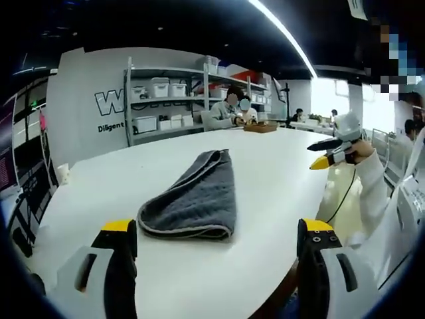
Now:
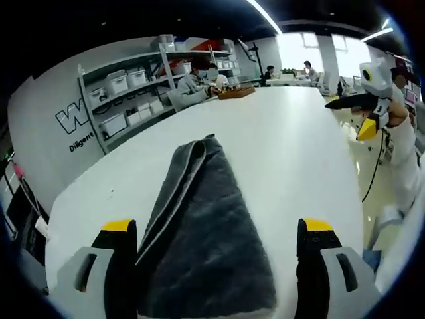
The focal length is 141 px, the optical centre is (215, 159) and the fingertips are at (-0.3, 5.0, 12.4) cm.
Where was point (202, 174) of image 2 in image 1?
[213, 170]
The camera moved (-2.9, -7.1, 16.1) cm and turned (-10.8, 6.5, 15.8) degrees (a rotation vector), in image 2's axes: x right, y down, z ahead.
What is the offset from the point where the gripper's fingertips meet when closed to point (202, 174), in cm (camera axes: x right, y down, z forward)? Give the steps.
Same point in image 1: (213, 170)
Lens distortion: small
With the camera's turn undone = (213, 170) rotated by (10.8, -6.5, -15.8) degrees = (196, 146)
Parallax in y = 146 - 174 = -28 px
Pixels from centre = 146 - 159 = -13 px
Depth = (focal length * move down - pixels from centre * move ahead) / parallax = (141 * (-7.1) - (-13) * 16.1) / (-28) = (-1001.1 - (-209.3)) / (-28) = -791.8 / (-28) = 28.3 cm
Right of the camera = (x - centre x) * depth / focal length = (202 - 215) * 28.3 / 141 = -2.6 cm
Down from the camera = (y - centre y) * depth / focal length = (174 - 159) * 28.3 / 141 = 3.0 cm
From the fingertips = (right, down, depth) - fingertips = (-2.6, 3.0, 28.3) - (-0.3, 5.0, 12.4) = (-2.3, -2.0, 15.9) cm
Between the fingers? no
